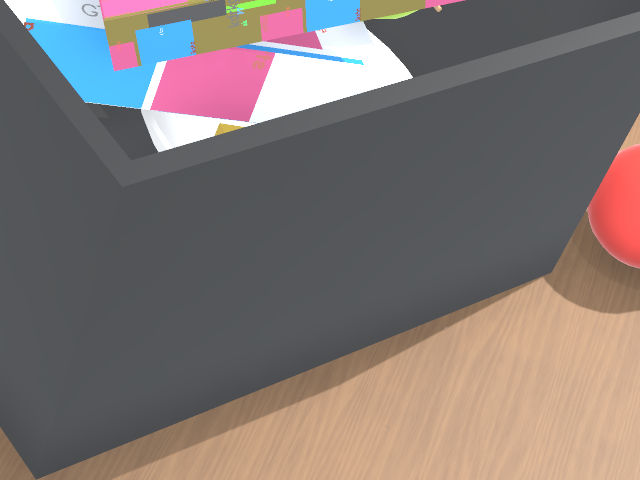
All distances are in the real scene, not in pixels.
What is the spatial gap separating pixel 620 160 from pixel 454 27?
0.106 m

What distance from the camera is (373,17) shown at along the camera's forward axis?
75.5 centimetres

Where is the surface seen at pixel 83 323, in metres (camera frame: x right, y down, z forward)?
(-0.087, 0.031, 0.664)

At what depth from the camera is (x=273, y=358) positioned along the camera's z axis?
783 millimetres

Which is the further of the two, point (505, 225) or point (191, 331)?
point (505, 225)

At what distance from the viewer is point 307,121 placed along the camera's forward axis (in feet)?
2.183

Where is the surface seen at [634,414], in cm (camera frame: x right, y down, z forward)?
(14.8, 8.2, 85.3)

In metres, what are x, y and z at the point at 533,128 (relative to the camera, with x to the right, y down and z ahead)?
(0.091, -0.048, 0.774)

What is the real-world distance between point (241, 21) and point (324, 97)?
75mm

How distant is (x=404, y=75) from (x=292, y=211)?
193 mm

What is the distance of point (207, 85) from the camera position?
0.778 metres

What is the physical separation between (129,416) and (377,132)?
158 millimetres

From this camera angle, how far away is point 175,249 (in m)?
0.666

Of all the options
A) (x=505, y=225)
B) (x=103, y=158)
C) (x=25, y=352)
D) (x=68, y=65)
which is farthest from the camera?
(x=505, y=225)

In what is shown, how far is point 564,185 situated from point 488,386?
10.0cm

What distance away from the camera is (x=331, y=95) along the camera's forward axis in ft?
2.621

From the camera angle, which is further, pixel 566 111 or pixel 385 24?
pixel 385 24

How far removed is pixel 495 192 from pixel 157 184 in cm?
21.7

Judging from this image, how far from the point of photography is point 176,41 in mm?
738

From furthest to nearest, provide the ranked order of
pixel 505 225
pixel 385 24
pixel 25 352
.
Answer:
pixel 385 24
pixel 505 225
pixel 25 352

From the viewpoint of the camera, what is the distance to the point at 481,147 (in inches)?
29.81

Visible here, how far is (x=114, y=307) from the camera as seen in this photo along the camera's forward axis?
0.669m

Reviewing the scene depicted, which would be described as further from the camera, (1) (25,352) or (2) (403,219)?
(2) (403,219)
